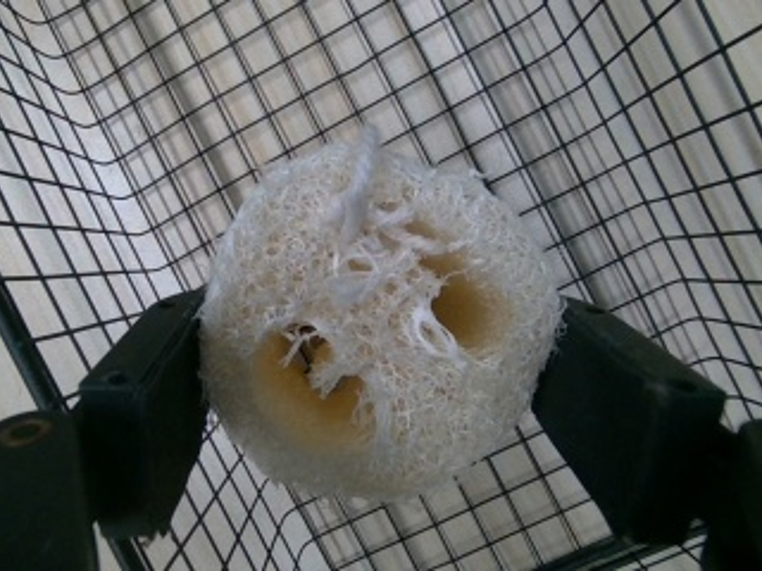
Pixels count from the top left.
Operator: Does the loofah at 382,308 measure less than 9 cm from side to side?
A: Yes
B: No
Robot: A
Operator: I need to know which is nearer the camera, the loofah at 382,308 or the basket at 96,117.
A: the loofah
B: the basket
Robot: A
